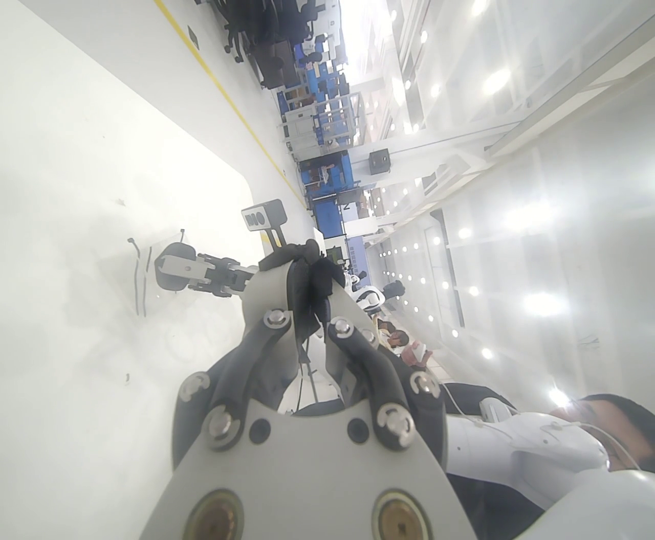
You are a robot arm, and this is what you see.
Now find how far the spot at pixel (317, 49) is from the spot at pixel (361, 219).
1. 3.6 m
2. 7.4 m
1
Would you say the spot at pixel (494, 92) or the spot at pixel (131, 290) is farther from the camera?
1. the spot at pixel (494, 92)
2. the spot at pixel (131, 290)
1
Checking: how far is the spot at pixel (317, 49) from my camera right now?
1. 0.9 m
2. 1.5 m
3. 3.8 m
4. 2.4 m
3
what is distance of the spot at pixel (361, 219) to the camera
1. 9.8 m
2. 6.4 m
2
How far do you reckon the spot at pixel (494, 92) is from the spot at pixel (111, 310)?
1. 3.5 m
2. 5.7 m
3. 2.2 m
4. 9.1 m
2
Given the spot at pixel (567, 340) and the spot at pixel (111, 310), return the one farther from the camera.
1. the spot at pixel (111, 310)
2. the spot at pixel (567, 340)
2
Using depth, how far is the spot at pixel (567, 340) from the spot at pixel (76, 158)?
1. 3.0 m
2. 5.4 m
2
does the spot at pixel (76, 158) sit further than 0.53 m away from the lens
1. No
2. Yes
1
